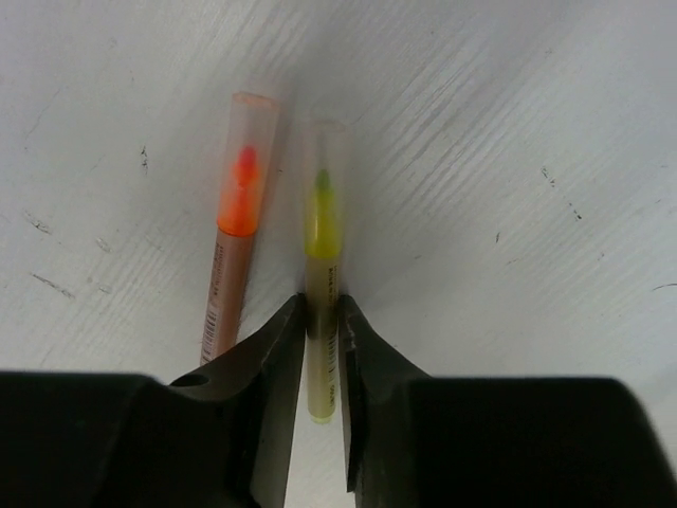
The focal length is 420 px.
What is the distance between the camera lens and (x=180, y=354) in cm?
16.2

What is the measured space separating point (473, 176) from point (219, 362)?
89 millimetres

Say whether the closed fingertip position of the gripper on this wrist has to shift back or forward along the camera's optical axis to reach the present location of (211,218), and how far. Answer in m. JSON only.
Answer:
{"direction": "back", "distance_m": 0.018}

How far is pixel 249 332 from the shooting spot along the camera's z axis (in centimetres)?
15.6

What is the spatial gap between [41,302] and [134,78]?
3.61 inches

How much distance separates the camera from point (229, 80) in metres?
0.111

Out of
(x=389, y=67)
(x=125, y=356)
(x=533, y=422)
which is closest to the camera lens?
(x=533, y=422)

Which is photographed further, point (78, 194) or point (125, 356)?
point (125, 356)

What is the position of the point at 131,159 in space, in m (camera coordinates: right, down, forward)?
(-0.061, -0.030, 0.122)

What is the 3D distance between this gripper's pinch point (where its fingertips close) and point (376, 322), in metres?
0.021

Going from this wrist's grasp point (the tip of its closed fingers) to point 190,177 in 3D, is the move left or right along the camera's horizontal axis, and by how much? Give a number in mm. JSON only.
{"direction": "left", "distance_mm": 38}

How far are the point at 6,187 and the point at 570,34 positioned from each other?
6.59 inches

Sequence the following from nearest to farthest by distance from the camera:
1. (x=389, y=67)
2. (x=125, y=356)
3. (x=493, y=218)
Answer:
1. (x=389, y=67)
2. (x=493, y=218)
3. (x=125, y=356)

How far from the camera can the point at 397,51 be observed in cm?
10.7

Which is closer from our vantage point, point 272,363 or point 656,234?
point 272,363

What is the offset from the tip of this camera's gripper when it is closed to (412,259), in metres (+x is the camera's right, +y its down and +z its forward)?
(0.031, -0.017, -0.010)

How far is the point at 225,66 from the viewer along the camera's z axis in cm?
10.9

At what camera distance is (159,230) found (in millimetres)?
134

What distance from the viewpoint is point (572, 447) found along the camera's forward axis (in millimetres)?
31

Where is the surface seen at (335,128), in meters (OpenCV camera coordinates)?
(-0.001, -0.037, 0.117)

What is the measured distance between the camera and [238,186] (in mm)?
122

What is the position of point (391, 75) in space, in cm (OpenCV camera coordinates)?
(1.4, -4.9, 11.0)

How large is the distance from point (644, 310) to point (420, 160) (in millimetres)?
105

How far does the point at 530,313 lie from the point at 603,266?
0.095 feet

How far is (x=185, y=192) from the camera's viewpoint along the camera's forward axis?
5.01 inches

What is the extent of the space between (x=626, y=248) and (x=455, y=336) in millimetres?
65
